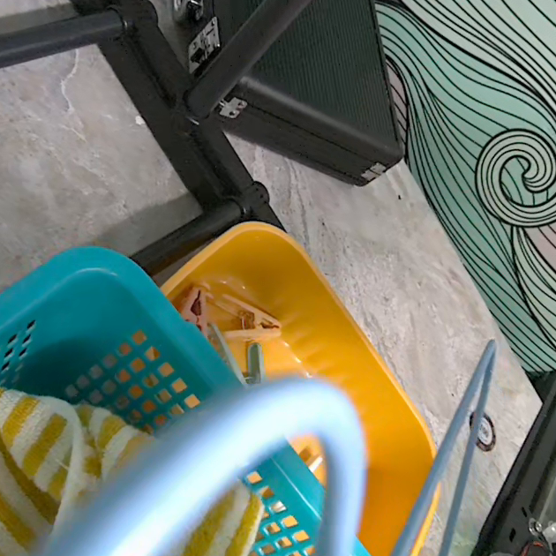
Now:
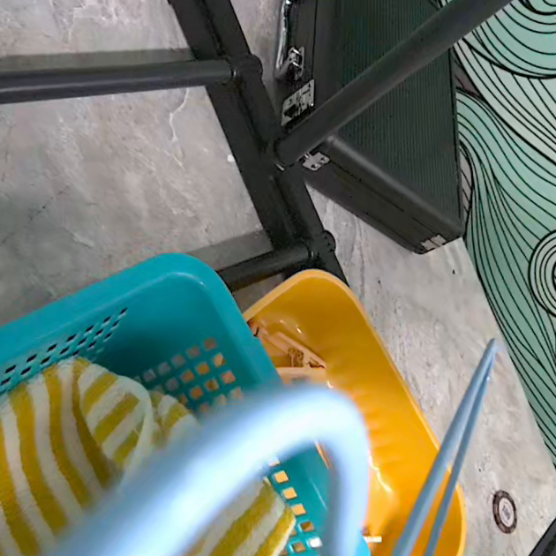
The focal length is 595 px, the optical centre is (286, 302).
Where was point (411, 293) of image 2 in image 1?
[358, 228]
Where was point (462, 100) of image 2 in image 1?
[382, 10]
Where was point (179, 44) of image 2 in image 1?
[58, 0]
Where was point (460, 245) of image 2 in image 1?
[402, 168]
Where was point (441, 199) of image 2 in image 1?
[374, 123]
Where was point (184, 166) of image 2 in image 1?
[88, 139]
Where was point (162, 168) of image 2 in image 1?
[63, 146]
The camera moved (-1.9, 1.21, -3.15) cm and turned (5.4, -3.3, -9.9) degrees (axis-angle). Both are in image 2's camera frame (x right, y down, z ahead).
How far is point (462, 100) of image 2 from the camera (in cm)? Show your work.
Same point in image 1: (382, 10)
Lens distortion: small, but non-square pixels can throw off triangulation
Estimated depth: about 75.1 cm
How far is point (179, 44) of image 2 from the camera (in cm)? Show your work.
Same point in image 1: (58, 0)
Lens distortion: small, but non-square pixels can throw off triangulation
Estimated depth: about 51.1 cm
